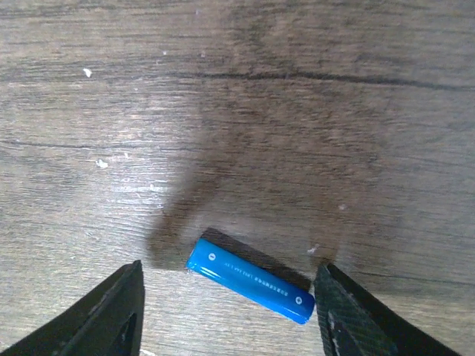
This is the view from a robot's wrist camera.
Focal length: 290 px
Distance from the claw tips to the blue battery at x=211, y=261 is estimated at 1.3 centimeters.
